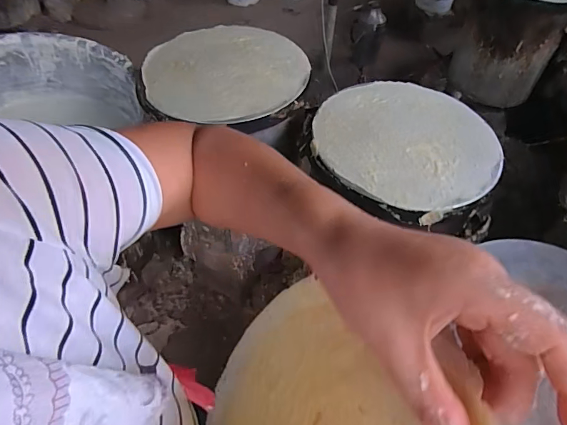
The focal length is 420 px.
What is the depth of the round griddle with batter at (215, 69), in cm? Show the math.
Edges: (140, 72), (310, 72)
True size ≈ 38.5 cm
Size in the image = 310 - 140 = 170 px
Depth = focal length * true size / size in the image = 420 * 38.5 / 170 = 95.1 cm
